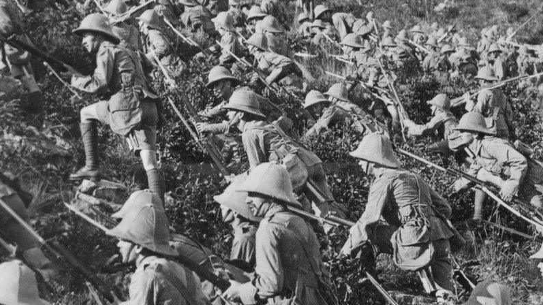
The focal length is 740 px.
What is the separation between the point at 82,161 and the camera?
10086 millimetres

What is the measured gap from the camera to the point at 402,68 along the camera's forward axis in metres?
19.5

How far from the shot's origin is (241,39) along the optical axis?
17.4m

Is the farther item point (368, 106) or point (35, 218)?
point (368, 106)

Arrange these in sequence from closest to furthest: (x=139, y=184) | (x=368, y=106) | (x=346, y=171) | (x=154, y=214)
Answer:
1. (x=154, y=214)
2. (x=139, y=184)
3. (x=346, y=171)
4. (x=368, y=106)

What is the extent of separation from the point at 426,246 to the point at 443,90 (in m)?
10.2

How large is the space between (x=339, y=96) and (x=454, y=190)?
2908 mm

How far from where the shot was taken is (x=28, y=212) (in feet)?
24.1

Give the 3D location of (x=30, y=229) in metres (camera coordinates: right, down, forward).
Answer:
(-2.31, 0.74, 7.04)

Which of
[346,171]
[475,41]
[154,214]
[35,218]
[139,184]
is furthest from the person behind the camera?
[475,41]

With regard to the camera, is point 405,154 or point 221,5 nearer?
point 405,154

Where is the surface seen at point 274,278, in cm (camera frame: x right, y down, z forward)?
(3, 97, 571)

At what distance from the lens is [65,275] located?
7647 mm

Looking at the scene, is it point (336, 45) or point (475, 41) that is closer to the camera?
point (336, 45)

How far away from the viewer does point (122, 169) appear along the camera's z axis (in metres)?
10.3

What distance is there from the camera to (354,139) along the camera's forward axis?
13.0 m

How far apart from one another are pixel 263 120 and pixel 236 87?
207 centimetres

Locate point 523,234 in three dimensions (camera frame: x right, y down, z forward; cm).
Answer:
(387, 126, 1140)

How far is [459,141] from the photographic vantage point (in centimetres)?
1213

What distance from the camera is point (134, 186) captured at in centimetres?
995

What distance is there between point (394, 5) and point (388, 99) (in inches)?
576

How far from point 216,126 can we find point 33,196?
10.2 feet

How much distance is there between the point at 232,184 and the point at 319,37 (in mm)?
13927
